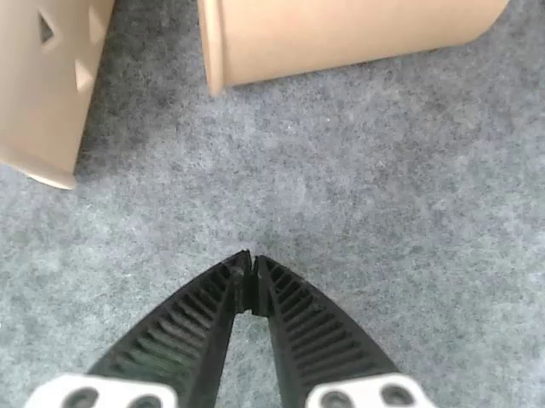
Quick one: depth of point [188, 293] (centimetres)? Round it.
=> About 10 centimetres.
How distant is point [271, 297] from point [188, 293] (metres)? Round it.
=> They're about 0.02 metres apart.
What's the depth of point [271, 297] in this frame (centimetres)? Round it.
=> Roughly 11 centimetres from the viewpoint.
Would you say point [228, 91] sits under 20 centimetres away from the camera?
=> yes
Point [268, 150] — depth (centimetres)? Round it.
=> I'd say 14 centimetres.
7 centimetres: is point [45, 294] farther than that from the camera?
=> yes
